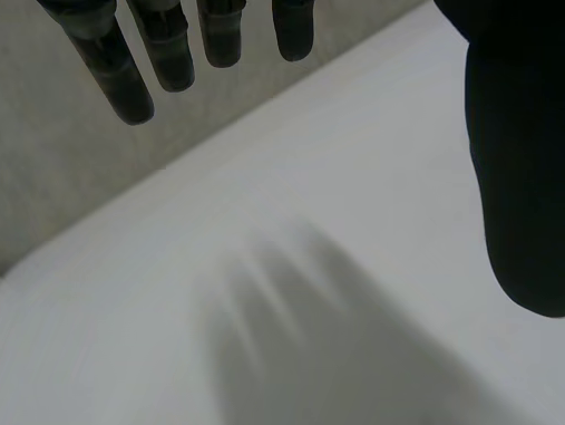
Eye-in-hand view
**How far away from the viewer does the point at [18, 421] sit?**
32.4 cm

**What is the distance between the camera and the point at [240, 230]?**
42.3 cm

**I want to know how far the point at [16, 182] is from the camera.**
60.3 cm

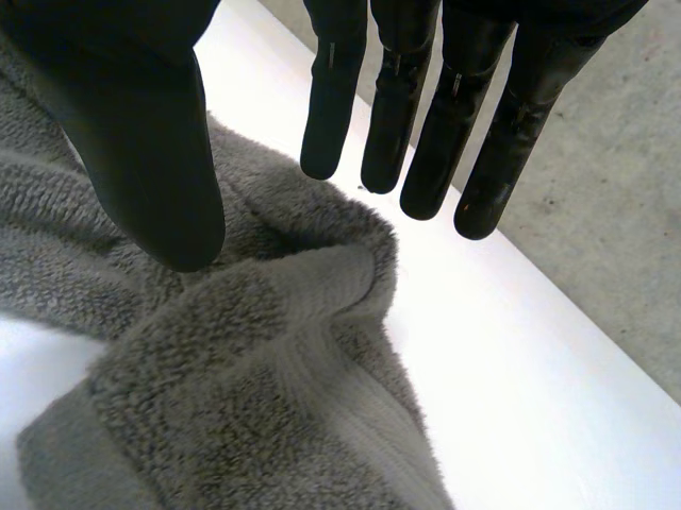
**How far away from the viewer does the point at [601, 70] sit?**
52.6 cm

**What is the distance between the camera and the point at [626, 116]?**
52.0 cm

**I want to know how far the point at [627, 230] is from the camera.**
53.6 cm

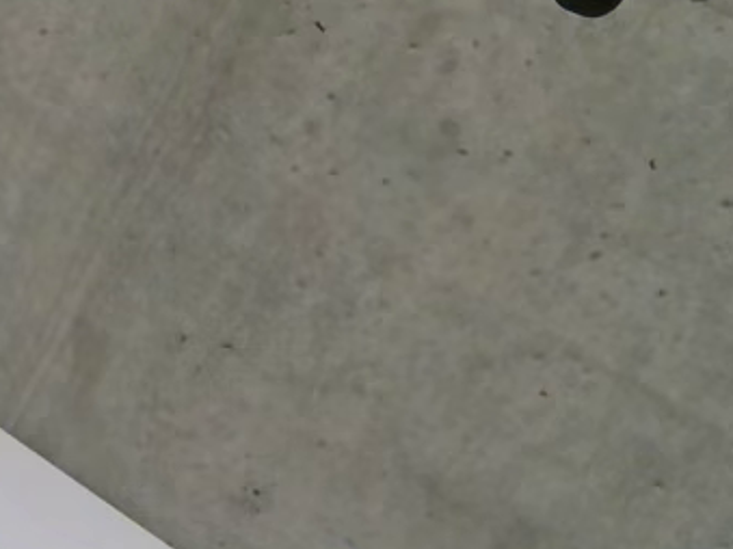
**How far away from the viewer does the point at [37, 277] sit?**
70.0 cm

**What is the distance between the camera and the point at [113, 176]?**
68.6 cm

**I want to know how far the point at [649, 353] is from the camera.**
65.1 cm

